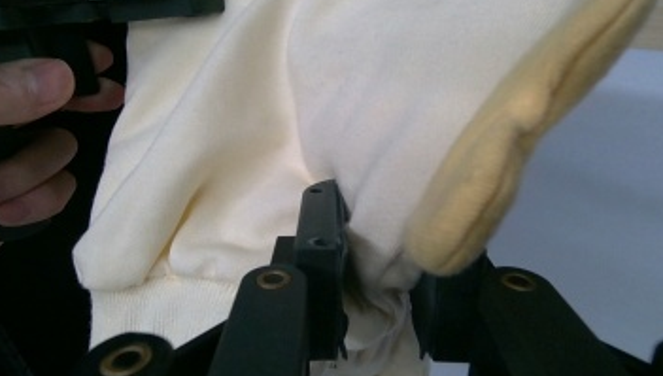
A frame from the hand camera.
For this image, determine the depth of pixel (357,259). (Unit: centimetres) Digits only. 8.7
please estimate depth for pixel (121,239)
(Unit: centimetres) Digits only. 13.2
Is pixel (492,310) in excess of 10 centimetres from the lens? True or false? False
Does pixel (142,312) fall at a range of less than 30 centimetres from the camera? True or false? True
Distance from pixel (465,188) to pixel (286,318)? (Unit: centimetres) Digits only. 3.5
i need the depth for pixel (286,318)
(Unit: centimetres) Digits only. 6.1
